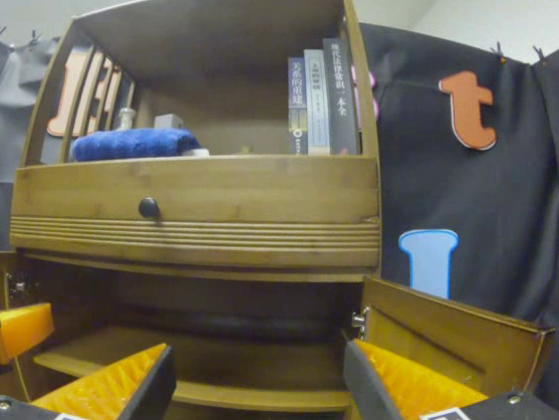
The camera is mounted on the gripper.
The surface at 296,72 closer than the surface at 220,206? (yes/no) no
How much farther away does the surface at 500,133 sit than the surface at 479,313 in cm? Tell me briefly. 61.6 cm behind.
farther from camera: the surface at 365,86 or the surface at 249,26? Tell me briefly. It would be the surface at 249,26.
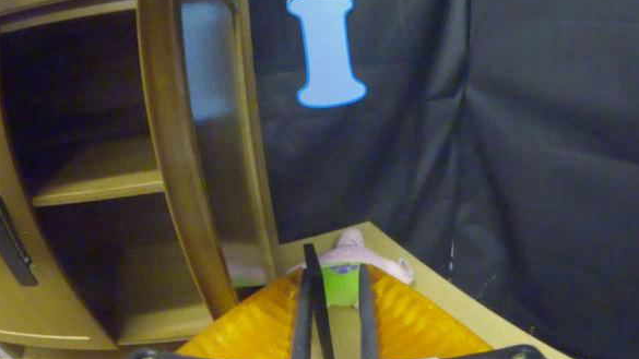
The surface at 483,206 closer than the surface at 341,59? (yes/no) no
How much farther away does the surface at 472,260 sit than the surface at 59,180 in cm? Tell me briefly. 71.7 cm behind.
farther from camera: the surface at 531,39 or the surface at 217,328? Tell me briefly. It would be the surface at 531,39.
